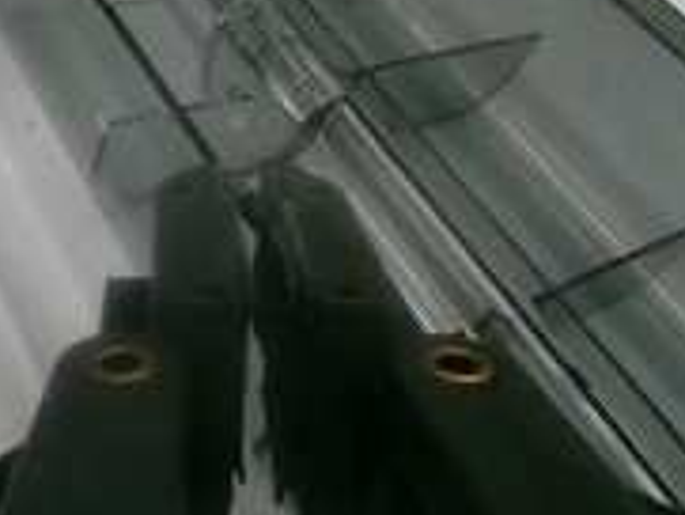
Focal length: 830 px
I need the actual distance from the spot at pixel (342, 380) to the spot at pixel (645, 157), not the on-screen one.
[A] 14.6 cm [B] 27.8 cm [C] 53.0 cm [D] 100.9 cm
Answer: A
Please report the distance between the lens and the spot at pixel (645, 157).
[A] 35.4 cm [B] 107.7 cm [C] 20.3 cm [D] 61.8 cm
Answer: C
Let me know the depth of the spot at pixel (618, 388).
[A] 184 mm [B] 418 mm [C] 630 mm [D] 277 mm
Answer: A
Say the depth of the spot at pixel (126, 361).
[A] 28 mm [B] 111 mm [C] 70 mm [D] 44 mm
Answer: C
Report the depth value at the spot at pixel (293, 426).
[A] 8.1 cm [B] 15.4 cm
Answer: A
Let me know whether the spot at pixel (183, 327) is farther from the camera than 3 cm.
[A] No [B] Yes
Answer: B
